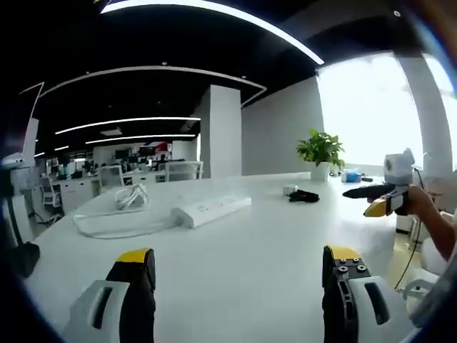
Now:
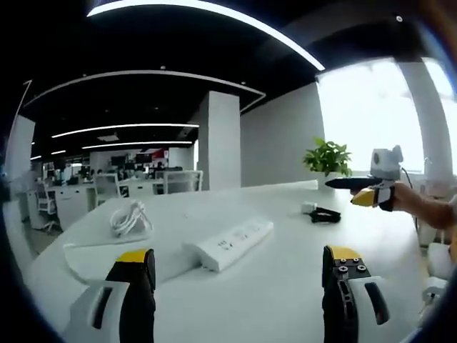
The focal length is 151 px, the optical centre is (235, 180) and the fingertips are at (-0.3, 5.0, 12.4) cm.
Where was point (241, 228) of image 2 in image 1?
[220, 199]
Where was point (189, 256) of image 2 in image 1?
[175, 219]
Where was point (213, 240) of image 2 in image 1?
[194, 205]
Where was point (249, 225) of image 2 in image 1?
[228, 198]
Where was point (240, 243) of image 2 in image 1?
[216, 209]
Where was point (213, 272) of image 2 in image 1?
[189, 228]
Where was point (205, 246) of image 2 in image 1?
[186, 209]
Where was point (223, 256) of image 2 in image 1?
[198, 217]
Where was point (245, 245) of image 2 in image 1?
[220, 211]
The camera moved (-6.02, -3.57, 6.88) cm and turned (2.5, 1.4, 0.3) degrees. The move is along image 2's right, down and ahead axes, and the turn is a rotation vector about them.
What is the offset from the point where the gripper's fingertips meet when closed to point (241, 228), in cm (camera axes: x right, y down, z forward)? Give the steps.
Same point in image 1: (220, 199)
Lens distortion: small
Corrected for the turn = (220, 199) rotated by (-2.5, -1.4, -0.3) degrees = (216, 206)
Shift in x = 216 - 241 = -25 px
Pixels from centre = 216 - 235 = -19 px
Depth = (focal length * move right - pixels from centre * move ahead) / shift = (151 * (-6.02) - (-19) * 6.88) / (-25) = (-909.02 - (-130.72)) / (-25) = -778.3 / (-25) = 31.1 cm
Right of the camera ≈ 1.3 cm
Down from the camera ≈ 10.2 cm
From the fingertips = (right, down, depth) - fingertips = (1.3, 10.2, 31.1) - (-0.3, 5.0, 12.4) = (1.6, 5.2, 18.7) cm
Between the fingers? no
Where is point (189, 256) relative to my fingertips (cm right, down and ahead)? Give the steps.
Same point in image 1: (175, 219)
Lens distortion: too large to triangulate
Depth by eye ≈ 24.4 cm
Right of the camera ≈ -8.4 cm
Down from the camera ≈ 14.0 cm
From the fingertips = (right, down, depth) - fingertips = (-8.4, 14.0, 24.4) - (-0.3, 5.0, 12.4) = (-8.1, 9.0, 12.0) cm
Between the fingers? no
